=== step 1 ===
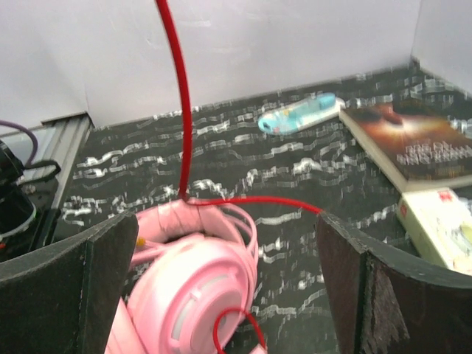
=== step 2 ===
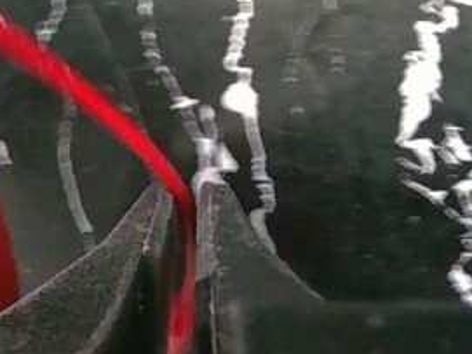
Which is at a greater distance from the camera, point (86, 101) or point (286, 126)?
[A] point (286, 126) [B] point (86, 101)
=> [B]
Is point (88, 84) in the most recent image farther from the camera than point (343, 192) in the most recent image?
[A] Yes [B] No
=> [A]
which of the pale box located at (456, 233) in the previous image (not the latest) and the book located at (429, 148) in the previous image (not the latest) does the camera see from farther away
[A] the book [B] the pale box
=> [A]
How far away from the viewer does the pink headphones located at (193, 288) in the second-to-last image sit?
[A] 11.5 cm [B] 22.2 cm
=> [B]
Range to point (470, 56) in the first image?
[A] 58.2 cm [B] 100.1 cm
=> [A]
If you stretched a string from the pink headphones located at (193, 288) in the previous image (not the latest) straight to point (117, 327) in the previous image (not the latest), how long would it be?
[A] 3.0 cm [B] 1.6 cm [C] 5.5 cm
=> [C]
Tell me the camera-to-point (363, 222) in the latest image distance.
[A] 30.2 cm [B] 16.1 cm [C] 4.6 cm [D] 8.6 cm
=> [B]
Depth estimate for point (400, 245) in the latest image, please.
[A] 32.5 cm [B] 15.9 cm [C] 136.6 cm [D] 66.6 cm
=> [B]
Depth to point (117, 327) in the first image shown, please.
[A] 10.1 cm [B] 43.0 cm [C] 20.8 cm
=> [C]
